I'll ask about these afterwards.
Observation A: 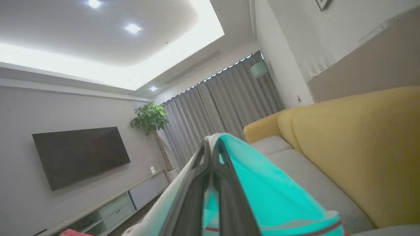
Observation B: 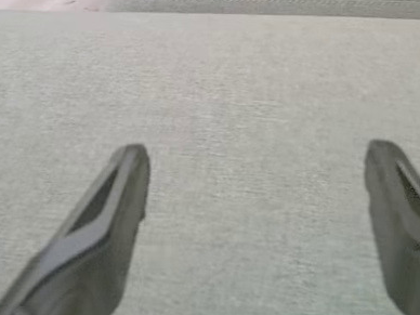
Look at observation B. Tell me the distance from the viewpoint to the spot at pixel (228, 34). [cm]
Looks like 38 centimeters.

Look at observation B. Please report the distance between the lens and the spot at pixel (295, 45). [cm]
Its depth is about 36 centimeters.

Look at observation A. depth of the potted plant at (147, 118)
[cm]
The depth is 345 centimeters.

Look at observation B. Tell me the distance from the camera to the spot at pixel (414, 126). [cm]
The depth is 27 centimeters.

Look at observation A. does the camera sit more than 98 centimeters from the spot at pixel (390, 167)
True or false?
False.

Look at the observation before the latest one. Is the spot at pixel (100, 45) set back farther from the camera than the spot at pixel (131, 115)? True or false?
False.

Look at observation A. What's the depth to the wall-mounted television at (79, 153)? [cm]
About 223 centimeters from the camera.

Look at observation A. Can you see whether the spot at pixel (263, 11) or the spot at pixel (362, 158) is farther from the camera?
The spot at pixel (263, 11).

